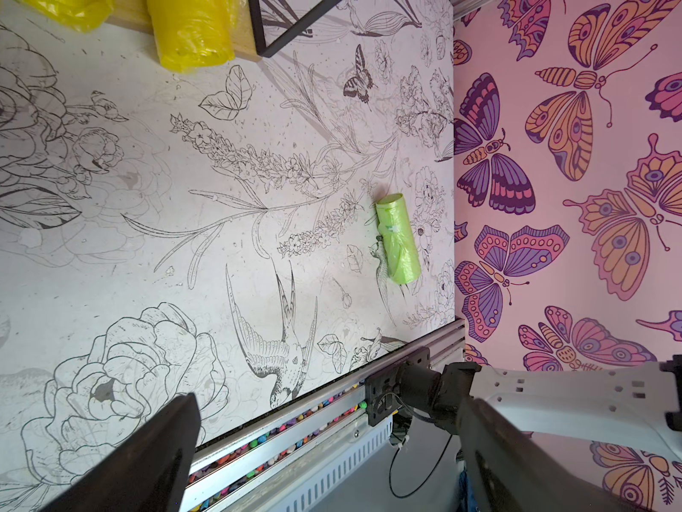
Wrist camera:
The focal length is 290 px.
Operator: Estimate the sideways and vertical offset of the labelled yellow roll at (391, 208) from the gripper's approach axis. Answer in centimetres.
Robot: 9.1 cm to the right; 5.4 cm down
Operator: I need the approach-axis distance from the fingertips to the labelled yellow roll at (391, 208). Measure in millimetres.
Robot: Roughly 351 mm
